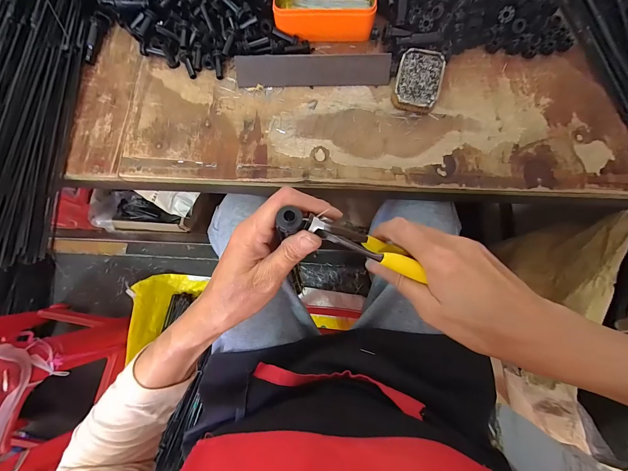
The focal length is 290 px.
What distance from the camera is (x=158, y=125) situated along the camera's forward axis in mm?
416

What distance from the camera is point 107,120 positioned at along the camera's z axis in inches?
16.47

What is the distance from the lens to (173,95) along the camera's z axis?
42.6cm

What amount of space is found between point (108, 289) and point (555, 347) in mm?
1294

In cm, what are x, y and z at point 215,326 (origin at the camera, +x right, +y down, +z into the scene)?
(-8.0, 7.4, 23.8)

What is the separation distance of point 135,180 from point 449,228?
0.462 metres

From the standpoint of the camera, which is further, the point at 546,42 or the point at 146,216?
the point at 146,216

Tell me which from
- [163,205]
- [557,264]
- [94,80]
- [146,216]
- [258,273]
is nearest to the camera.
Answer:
[258,273]

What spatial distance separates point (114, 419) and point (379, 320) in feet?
1.179

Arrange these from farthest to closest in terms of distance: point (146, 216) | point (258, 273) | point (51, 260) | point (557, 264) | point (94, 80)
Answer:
point (51, 260) → point (146, 216) → point (557, 264) → point (94, 80) → point (258, 273)

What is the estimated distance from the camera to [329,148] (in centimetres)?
40.7

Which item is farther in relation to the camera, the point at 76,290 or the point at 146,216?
the point at 76,290

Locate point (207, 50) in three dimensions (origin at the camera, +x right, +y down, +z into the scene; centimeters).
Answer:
(-15.6, -27.0, 42.6)

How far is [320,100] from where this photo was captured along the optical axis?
16.55 inches

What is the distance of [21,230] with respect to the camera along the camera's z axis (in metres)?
0.369

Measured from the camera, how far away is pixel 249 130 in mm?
412

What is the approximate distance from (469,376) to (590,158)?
350mm

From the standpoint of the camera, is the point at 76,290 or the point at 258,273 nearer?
the point at 258,273

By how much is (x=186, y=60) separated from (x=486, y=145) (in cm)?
44.5

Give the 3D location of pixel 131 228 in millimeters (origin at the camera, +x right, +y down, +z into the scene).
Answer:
(-602, -22, 961)

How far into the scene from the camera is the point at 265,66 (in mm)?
411

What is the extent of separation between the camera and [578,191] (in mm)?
373

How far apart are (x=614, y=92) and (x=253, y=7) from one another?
514 mm
